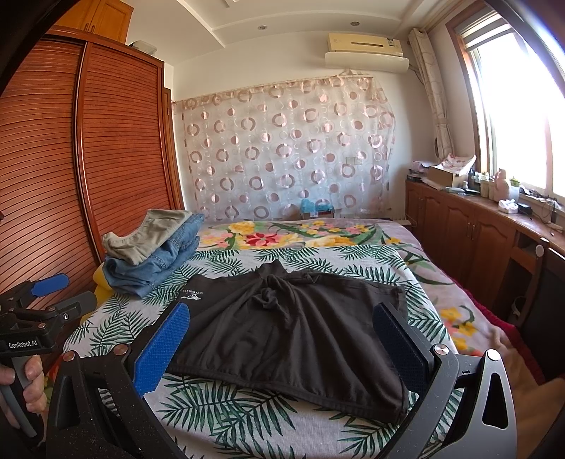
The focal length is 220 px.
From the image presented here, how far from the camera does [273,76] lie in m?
1.671

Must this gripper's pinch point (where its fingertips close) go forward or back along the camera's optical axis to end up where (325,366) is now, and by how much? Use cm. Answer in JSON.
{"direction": "forward", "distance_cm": 8.0}

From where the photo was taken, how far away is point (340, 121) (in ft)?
5.750

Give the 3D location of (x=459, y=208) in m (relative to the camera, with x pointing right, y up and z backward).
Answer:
(1.141, 0.226, -1.095)

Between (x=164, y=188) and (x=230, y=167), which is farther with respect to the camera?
(x=230, y=167)

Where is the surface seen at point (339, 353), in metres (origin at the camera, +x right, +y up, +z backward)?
(0.063, -0.122, -0.221)

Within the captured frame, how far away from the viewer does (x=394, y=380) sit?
0.578ft

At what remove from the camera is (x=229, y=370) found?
0.213m

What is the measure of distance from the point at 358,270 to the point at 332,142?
1770 mm

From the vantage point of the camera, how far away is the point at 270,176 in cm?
204.5

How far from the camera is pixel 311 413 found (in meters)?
0.164

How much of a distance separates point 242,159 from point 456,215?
1869mm

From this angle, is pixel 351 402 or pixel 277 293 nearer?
pixel 351 402

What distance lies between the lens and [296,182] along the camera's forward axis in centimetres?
203.7

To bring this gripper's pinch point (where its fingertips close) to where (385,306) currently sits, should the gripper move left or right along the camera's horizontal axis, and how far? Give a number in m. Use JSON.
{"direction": "right", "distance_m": 0.050}

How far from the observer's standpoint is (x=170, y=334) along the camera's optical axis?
8.9 centimetres

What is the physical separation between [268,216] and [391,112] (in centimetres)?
159.2

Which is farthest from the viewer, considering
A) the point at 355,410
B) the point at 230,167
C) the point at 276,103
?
the point at 230,167

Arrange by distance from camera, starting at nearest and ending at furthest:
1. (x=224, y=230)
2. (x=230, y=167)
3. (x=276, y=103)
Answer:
(x=224, y=230) < (x=276, y=103) < (x=230, y=167)

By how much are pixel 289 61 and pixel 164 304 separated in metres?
2.241

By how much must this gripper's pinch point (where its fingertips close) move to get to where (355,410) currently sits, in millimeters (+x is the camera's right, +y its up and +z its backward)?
(65, -117, -25)

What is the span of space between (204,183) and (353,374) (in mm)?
2280

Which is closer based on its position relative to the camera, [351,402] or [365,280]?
[351,402]

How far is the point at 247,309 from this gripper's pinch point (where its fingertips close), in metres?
0.200

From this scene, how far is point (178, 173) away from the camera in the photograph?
213.6 cm

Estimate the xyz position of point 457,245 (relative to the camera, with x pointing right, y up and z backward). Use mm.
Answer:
(1145, -9, -1129)

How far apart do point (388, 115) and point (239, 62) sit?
1.548m
